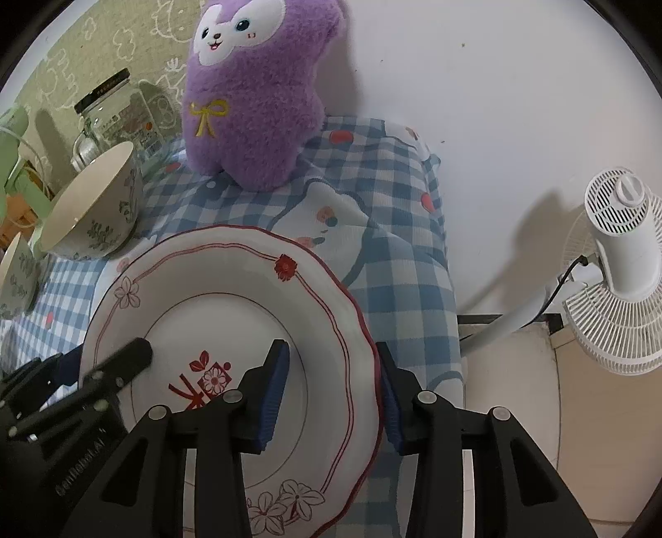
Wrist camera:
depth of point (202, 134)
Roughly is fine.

Approximately 153 mm.

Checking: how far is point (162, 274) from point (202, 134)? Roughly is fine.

Approximately 111 mm.

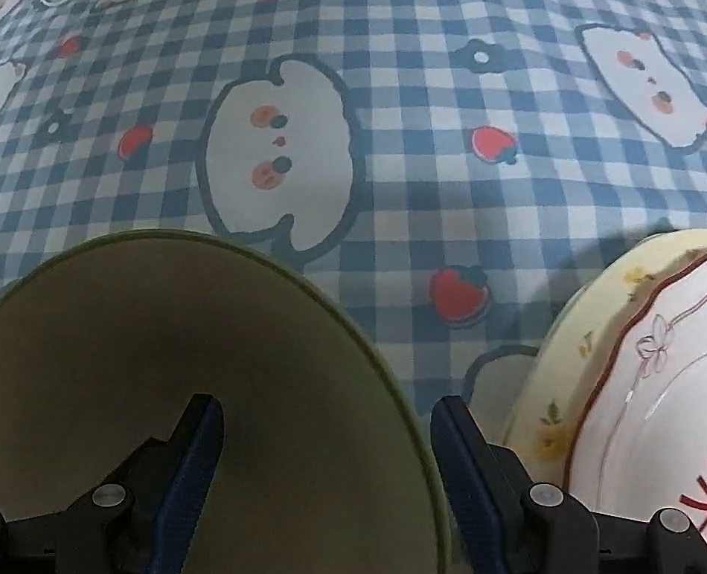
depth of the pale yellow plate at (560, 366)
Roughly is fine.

Approximately 130 mm.

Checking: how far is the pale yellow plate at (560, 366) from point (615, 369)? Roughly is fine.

Approximately 18 mm.

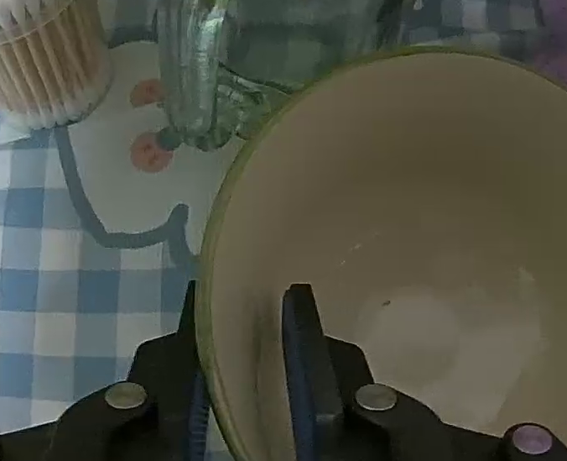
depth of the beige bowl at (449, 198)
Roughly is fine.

Approximately 151 mm.

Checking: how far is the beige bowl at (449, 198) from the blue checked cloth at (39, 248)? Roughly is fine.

Approximately 135 mm.

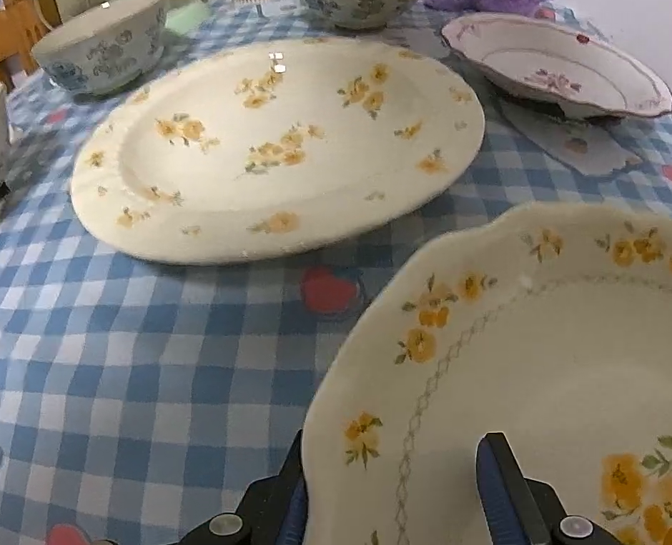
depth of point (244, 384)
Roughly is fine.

Approximately 148 mm.

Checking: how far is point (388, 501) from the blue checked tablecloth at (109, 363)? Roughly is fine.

Approximately 121 mm.

